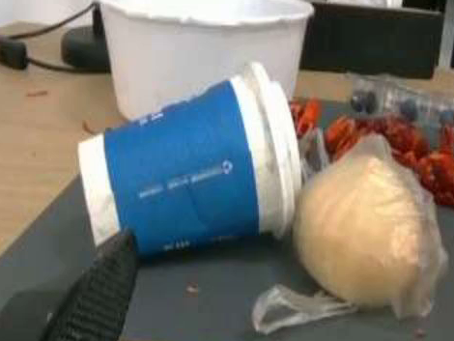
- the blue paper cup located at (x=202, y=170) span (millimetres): 126
